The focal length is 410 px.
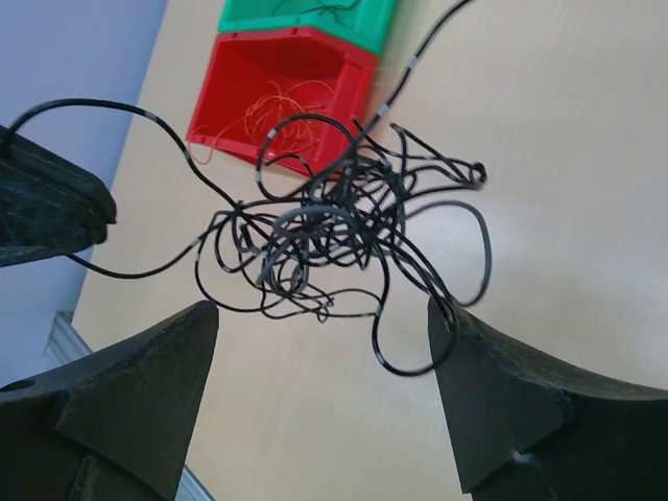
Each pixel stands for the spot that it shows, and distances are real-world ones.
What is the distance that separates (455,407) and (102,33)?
79.1 centimetres

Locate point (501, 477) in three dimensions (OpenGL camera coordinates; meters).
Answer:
(0.034, -0.046, -0.084)

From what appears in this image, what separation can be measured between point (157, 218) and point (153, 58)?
0.926ft

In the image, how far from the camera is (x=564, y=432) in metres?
0.060

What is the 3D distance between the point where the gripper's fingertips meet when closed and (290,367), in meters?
0.286

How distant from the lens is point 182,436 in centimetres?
11.4

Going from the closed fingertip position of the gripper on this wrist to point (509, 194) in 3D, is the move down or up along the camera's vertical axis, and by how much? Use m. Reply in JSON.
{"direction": "up", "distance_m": 0.064}

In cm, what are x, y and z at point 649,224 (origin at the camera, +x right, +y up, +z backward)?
(19.9, 1.8, -25.9)

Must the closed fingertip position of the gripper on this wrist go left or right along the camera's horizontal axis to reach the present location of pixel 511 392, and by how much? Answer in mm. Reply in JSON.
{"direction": "right", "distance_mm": 39}

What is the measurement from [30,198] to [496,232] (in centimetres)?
29.4

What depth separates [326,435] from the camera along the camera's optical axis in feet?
1.247

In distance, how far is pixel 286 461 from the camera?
0.403 metres

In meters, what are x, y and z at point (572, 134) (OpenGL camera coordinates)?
(0.169, 0.085, -0.292)

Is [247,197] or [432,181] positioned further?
[247,197]

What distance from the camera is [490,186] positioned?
32.2 cm

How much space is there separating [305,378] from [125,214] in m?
0.442

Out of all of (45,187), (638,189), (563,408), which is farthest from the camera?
(638,189)

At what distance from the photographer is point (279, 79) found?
1.543 ft

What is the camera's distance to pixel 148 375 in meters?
0.095

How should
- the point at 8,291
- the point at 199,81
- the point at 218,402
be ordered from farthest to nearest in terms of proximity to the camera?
the point at 8,291, the point at 199,81, the point at 218,402

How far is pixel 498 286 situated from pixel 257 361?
26.3cm

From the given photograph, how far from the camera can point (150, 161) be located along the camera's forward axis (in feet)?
2.084

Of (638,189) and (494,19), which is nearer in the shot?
(638,189)

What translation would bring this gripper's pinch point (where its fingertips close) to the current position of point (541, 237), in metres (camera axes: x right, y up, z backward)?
(0.153, 0.031, -0.146)

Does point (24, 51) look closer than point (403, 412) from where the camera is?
No

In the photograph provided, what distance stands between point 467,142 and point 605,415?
1.038 feet

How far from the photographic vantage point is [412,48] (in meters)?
0.381
